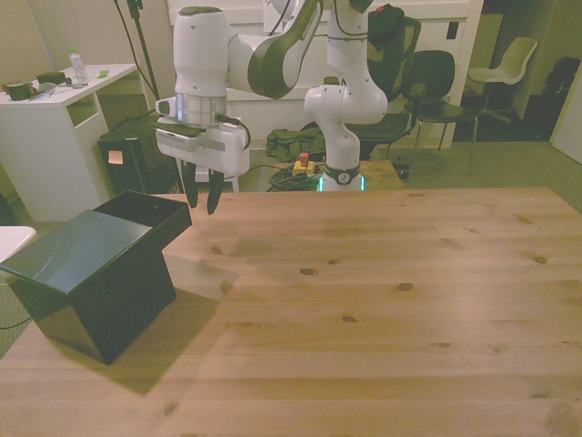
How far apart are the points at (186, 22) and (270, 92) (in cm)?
16.2
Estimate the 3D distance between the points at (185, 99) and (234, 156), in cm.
11.8
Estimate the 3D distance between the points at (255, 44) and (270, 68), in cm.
5.2
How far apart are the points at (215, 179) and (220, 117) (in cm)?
11.0
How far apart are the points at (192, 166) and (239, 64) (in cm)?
20.7
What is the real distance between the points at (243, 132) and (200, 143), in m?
0.089
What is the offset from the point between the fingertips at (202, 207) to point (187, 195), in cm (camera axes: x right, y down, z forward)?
-2.7, -2.3, -0.7
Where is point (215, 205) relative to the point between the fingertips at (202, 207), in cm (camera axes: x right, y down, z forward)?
3.0, -0.3, -2.4
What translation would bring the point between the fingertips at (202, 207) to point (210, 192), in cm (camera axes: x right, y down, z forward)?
2.5, -2.6, -4.1
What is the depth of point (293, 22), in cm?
62.1
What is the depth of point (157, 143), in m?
0.680
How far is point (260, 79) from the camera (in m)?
0.589
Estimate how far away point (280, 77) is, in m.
0.587
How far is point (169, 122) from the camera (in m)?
0.635
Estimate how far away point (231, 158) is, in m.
0.603
